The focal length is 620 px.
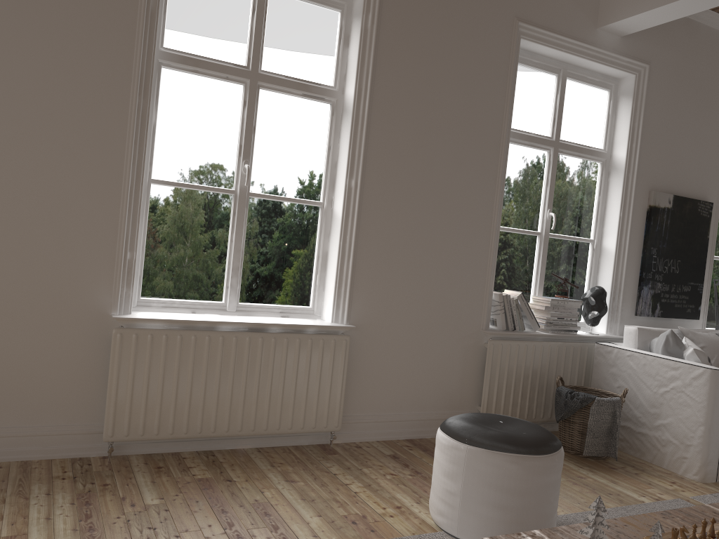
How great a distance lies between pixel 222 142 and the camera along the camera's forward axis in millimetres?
3297

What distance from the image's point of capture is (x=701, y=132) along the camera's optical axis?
4.72 metres

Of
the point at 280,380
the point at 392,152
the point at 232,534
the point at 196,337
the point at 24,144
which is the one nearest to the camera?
the point at 232,534

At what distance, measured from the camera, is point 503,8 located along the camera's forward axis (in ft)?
12.5

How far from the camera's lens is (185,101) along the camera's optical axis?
10.5 ft

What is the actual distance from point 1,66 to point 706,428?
393 cm

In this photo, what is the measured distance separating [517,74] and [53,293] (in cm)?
311

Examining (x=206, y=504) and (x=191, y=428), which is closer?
(x=206, y=504)

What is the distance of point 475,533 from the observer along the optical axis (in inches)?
92.6

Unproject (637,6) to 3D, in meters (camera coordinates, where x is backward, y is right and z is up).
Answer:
(-3.88, 1.73, 1.64)

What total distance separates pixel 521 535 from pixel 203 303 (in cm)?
205

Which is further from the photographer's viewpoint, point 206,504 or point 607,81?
point 607,81

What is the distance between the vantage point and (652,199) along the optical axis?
447cm

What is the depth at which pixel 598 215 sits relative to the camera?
14.9 ft

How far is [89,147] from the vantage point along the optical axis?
282cm

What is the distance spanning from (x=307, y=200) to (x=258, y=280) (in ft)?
1.73

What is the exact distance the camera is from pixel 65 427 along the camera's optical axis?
2853mm

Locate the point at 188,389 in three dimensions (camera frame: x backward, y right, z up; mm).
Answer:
(-3020, -829, -584)

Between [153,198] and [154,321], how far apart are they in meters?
0.65

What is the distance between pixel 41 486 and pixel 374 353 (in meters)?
1.77

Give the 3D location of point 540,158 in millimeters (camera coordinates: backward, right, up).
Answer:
(-4289, 1245, 766)

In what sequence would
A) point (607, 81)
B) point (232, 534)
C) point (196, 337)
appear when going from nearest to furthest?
point (232, 534) < point (196, 337) < point (607, 81)

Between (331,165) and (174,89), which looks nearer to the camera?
(174,89)
